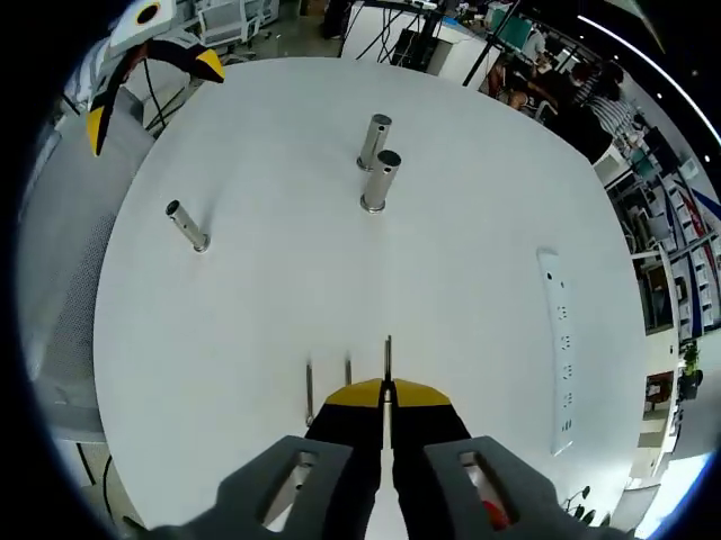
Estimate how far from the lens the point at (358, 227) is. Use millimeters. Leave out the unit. 223
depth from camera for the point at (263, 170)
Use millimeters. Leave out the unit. 221
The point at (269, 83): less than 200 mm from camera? No
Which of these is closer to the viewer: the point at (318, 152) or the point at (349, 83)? point at (318, 152)
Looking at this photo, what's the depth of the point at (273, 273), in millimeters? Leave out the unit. 191
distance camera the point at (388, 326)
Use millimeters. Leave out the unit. 199
